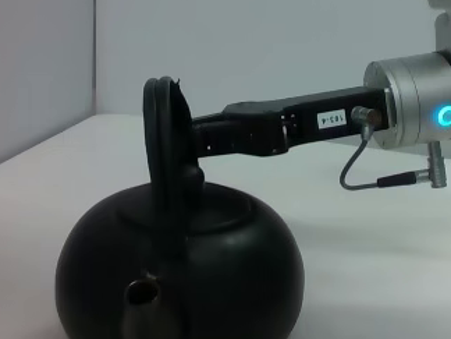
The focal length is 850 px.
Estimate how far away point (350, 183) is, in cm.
77.0
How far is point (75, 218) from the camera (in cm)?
66.0
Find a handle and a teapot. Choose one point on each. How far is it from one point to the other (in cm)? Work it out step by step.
Handle: pixel (164, 138), depth ≈ 43.1 cm
Teapot: pixel (181, 292), depth ≈ 40.0 cm
Offset across the image ≈ 7.2 cm
Depth offset = 43.1 − 40.0 = 3.1 cm
Straight-line distance = √(offset across the image² + depth offset²) = √(7.2² + 3.1²) = 7.8 cm
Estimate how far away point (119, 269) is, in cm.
41.1
